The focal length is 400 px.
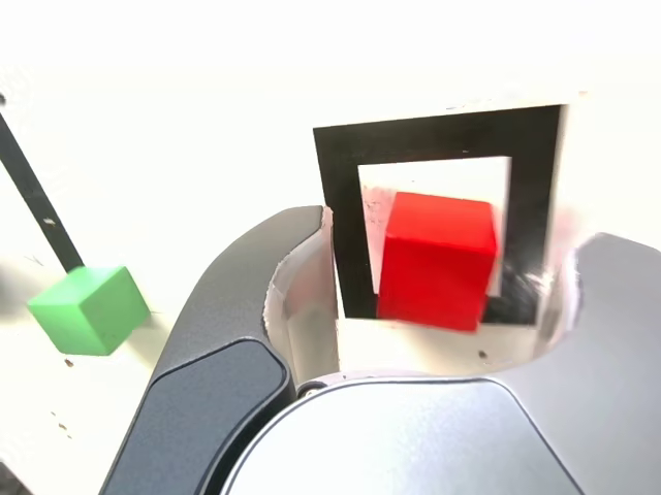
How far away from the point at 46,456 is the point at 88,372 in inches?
8.22

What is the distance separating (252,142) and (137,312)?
14.5 cm

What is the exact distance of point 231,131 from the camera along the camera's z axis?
0.184 meters

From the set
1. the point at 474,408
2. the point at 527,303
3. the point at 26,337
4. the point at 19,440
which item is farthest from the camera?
the point at 19,440

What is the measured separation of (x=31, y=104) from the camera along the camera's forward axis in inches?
8.05

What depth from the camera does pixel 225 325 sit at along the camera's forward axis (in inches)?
3.02

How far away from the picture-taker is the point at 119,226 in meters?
0.233

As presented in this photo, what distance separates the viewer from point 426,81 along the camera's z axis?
0.503 feet

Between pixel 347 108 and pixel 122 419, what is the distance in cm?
34.2

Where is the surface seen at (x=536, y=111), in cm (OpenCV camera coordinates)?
(7.8, -5.1, 14.9)

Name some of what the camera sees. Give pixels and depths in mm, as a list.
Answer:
- green cube [89, 307]: 224 mm
- red cube [436, 257]: 147 mm
- narrow black strip [36, 196]: 238 mm

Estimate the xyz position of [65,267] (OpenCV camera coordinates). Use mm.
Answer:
(-174, 13, 265)

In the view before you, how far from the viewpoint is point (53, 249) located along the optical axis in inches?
10.18

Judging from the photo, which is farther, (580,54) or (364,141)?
(364,141)

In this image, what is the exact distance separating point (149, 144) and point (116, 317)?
109 mm

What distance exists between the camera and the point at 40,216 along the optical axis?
0.246 m

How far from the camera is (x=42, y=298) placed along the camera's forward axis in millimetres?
231

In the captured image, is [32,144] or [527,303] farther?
[32,144]
